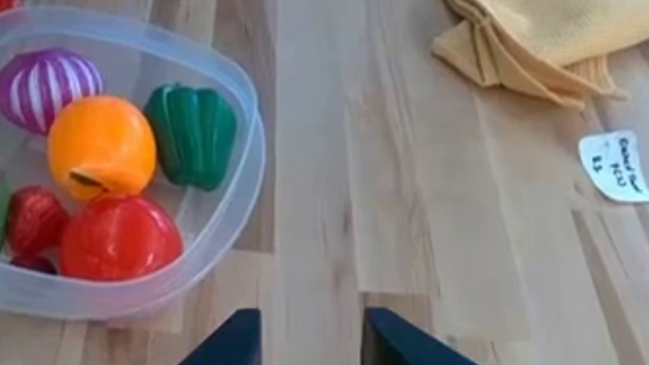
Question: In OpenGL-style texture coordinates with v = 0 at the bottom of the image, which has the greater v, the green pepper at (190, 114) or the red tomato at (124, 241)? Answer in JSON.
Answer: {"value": "the green pepper"}

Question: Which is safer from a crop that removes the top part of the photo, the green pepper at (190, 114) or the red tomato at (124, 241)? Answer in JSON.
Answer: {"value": "the red tomato"}

